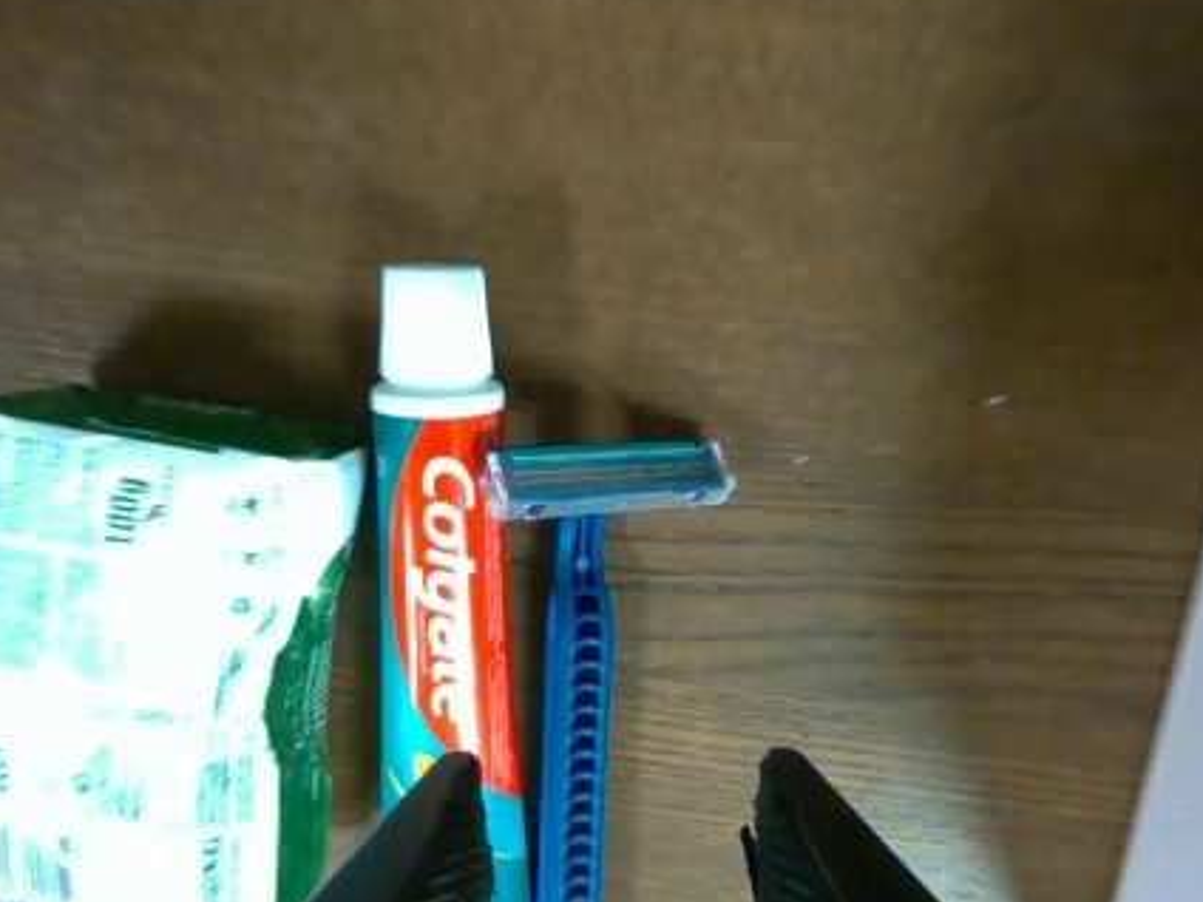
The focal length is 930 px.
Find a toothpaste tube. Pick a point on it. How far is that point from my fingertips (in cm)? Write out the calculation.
Where the fingertips would meet: pixel (621, 799), depth ≈ 9.5 cm
Toothpaste tube: pixel (446, 659), depth ≈ 15.4 cm
Forward = object depth − fingertip depth = 15.4 − 9.5 = 5.9 cm
Right of the fingertips ≈ -3.0 cm
Down from the fingertips ≈ -0.3 cm
Distance = √(forward² + right² + down²) = √(5.9² + (-3.0)² + (-0.3)²) = 6.6 cm
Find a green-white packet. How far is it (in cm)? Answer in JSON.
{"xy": [168, 509], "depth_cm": 14.0}
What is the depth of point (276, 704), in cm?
15.2
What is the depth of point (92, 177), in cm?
15.9
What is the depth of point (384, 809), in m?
0.165
